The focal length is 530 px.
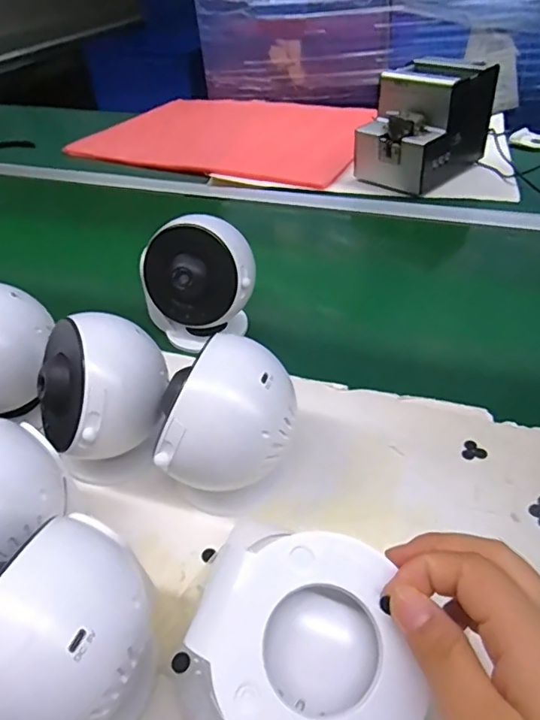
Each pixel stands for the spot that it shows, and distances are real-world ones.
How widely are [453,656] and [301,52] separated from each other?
1.173 meters

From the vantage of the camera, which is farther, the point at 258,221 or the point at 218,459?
the point at 258,221

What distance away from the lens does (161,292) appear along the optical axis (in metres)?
0.509

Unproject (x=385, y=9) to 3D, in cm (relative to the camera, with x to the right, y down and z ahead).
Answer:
(21.8, -66.1, 99.5)

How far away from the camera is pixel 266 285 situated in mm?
1340

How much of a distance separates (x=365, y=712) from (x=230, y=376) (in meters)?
0.189

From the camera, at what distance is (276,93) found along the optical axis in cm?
115.4

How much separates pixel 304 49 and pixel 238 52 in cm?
15.6

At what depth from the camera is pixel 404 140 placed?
2.450 feet

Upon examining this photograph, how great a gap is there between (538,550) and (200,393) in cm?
24.7

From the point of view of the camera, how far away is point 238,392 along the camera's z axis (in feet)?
1.078

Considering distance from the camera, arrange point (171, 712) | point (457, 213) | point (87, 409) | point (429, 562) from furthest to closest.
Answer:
1. point (457, 213)
2. point (87, 409)
3. point (171, 712)
4. point (429, 562)

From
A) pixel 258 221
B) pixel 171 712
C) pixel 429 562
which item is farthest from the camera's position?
pixel 258 221

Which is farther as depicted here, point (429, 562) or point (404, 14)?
point (404, 14)

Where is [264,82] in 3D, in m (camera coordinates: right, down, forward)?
(-0.012, -0.603, 1.145)

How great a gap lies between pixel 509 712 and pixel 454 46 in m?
1.123

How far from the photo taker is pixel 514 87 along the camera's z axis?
1.003 metres

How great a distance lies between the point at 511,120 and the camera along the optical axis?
1.032 meters

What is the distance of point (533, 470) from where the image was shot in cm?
39.6

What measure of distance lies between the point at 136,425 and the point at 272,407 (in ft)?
0.366

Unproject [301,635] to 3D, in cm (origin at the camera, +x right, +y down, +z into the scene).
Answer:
(1.3, 11.7, 22.5)

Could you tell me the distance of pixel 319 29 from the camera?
41.55 inches

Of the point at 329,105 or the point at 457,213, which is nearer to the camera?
the point at 457,213
